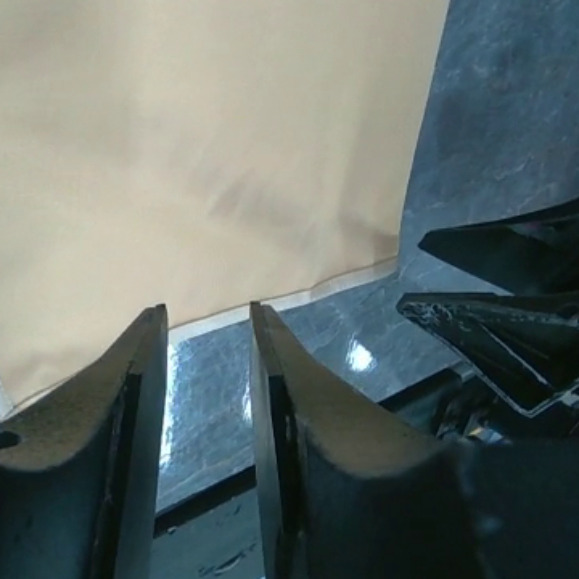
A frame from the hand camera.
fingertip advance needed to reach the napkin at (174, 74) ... 0.120 m
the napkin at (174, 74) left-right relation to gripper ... left
